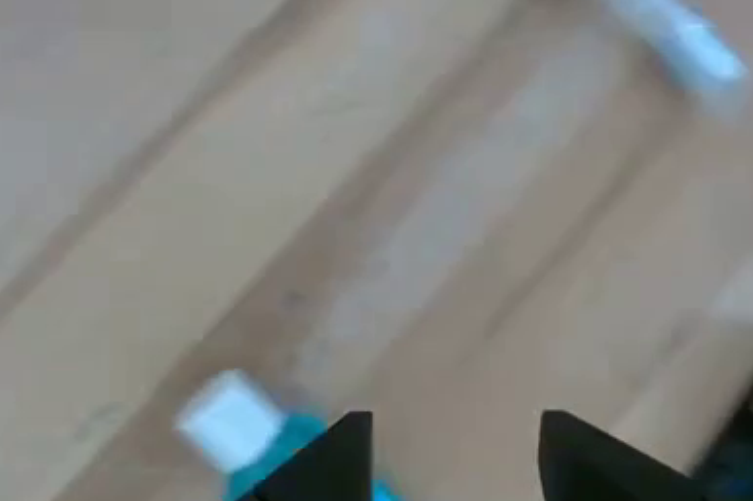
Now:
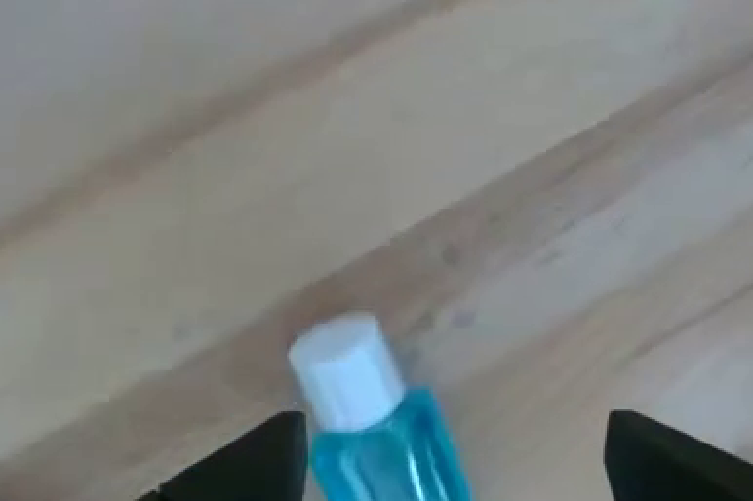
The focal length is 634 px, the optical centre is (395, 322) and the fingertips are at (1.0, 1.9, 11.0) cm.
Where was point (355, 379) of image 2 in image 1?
[241, 423]
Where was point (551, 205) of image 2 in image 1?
[361, 229]
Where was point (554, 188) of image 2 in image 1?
[358, 213]
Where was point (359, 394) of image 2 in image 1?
[247, 435]
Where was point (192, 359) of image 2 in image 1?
[106, 448]
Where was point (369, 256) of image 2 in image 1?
[223, 322]
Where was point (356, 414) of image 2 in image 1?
[248, 452]
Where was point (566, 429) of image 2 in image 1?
[456, 406]
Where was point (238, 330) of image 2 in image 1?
[137, 413]
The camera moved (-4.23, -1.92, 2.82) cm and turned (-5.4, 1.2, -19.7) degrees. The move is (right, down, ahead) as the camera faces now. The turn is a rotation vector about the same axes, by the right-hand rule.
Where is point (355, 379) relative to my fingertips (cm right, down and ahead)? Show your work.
Match in image 1: (241, 423)
Lens distortion: small
With the camera's turn undone = (241, 423) rotated by (5.4, -1.2, 19.7) degrees = (213, 304)
Parallax in x = 213 - 355 = -142 px
Pixels from centre = 213 - 395 = -182 px
Depth = (focal length * move right - pixels from centre * move ahead) / parallax = (634 * (-4.23) - (-182) * 2.82) / (-142) = (-2681.82 - (-513.24)) / (-142) = -2168.58 / (-142) = 15.3 cm
Right of the camera = (x - centre x) * depth / focal length = (355 - 395) * 15.3 / 634 = -1.0 cm
Down from the camera = (y - centre y) * depth / focal length = (379 - 322) * 15.3 / 634 = 1.4 cm
From the fingertips = (right, down, depth) - fingertips = (-1.0, 1.4, 15.3) - (1.0, 1.9, 11.0) = (-2.0, -0.5, 4.3) cm
Is that point where the fingertips would close? no
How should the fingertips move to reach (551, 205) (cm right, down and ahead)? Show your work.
Match in image 1: (361, 229)
Lens distortion: small
With the camera's turn undone = (361, 229) rotated by (5.4, -1.2, 19.7) degrees = (391, 160)
Parallax in x = 391 - 551 = -160 px
Pixels from centre = 391 - 395 = -4 px
Depth = (focal length * move right - pixels from centre * move ahead) / parallax = (634 * (-4.23) - (-4) * 2.82) / (-160) = (-2681.82 - (-11.28)) / (-160) = -2670.54 / (-160) = 16.7 cm
Right of the camera = (x - centre x) * depth / focal length = (551 - 395) * 16.7 / 634 = 4.1 cm
Down from the camera = (y - centre y) * depth / focal length = (205 - 322) * 16.7 / 634 = -3.1 cm
From the fingertips = (right, down, depth) - fingertips = (4.1, -3.1, 16.7) - (1.0, 1.9, 11.0) = (3.1, -5.0, 5.7) cm
Is that point where the fingertips would close? no
